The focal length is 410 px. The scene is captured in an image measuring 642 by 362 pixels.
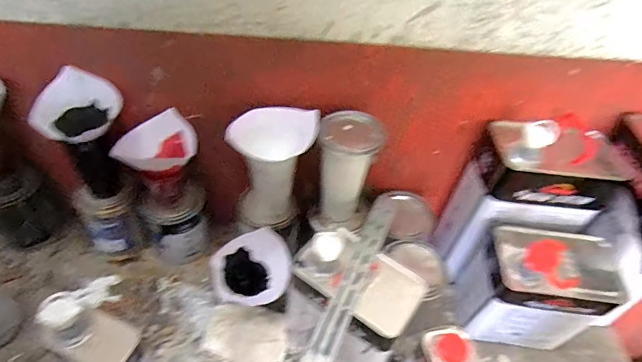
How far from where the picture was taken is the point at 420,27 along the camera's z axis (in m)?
0.54

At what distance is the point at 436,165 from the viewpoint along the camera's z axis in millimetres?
715

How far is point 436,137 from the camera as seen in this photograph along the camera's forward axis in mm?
680

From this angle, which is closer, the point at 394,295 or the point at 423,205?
the point at 394,295

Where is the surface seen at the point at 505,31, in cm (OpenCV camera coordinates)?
(23.5, -19.0, 54.6)

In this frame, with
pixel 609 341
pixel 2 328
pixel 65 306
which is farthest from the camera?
pixel 609 341

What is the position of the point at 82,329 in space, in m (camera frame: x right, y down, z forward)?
(-0.276, 0.172, 0.451)

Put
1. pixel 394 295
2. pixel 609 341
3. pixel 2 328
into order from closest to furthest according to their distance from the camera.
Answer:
pixel 394 295, pixel 2 328, pixel 609 341

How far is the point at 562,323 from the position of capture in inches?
24.82

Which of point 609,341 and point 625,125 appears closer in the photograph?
point 625,125

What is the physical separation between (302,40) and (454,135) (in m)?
0.29

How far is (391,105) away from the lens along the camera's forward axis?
0.64 meters

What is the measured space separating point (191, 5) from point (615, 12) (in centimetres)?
51.7

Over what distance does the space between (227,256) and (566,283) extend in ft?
1.58

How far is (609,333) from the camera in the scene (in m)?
0.71

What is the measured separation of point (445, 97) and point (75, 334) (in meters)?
0.58

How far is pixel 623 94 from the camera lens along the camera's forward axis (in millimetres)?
614

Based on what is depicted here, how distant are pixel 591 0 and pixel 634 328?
722 mm

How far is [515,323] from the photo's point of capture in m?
0.63

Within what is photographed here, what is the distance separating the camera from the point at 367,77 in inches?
24.09

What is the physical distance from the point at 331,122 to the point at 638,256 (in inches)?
18.44

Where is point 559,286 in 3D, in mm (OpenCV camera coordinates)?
(323, 144, 571)

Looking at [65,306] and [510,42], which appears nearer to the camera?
[65,306]
